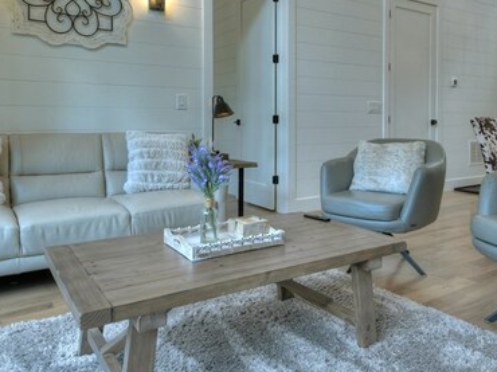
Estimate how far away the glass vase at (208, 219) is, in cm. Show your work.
Endpoints: (209, 197), (208, 242)
Real size ≈ 19.4 cm
Size in pixels = √((209 - 208)² + (242 - 197)²) = 45 px
Focal length ≈ 440 px
Depth = focal length × real size / size in pixels = 440 × 19.4 / 45 = 189.7 cm
